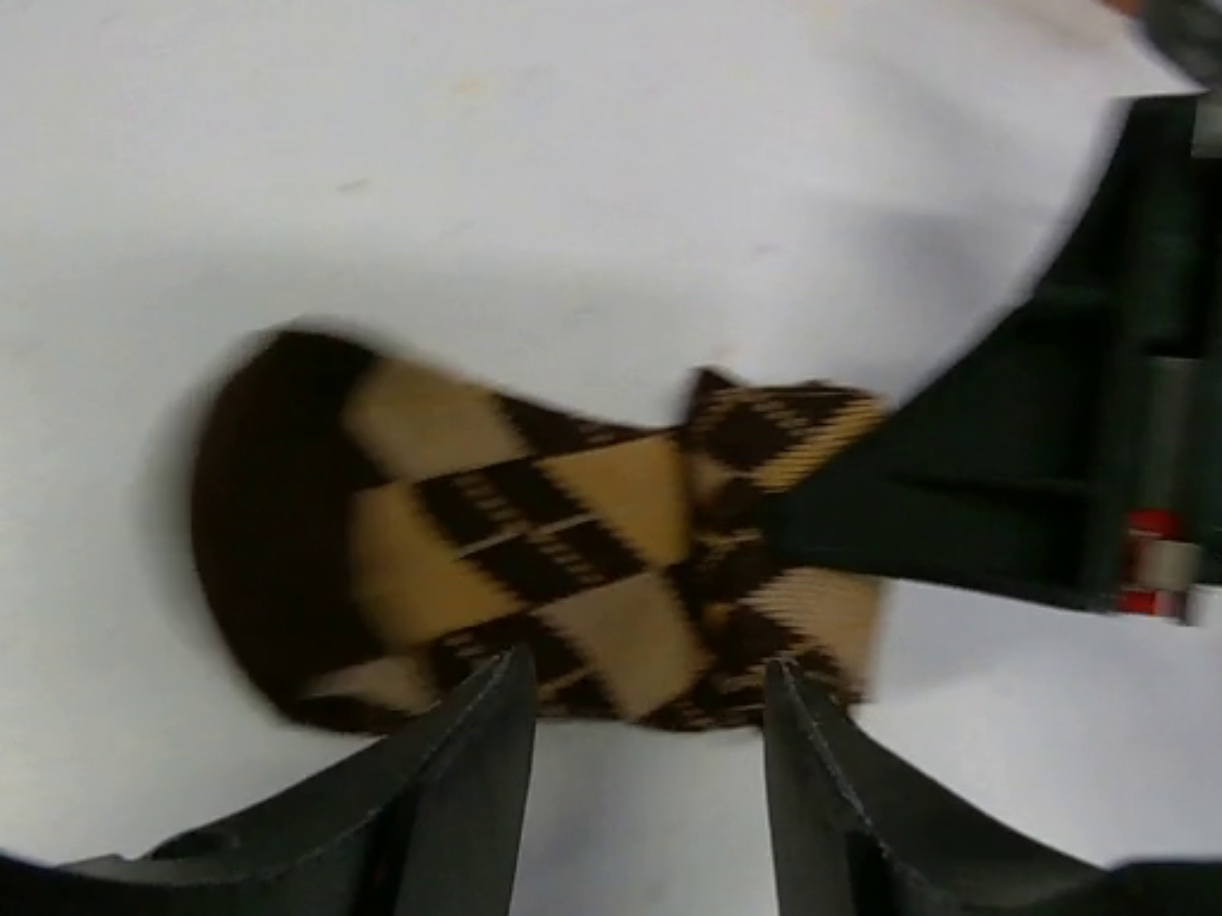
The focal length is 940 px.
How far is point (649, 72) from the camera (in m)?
0.26
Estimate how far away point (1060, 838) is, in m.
0.33
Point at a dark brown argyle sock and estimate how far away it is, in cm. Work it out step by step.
Pixel: (405, 522)
Edges: (192, 514), (876, 594)
Span in the image = √((876 - 192)² + (594 - 514)²) = 689 px
True span ≈ 14.8 cm
Depth = focal length · true span / span in the image = 940 · 14.8 / 689 = 20.2 cm
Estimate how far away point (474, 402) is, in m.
0.21
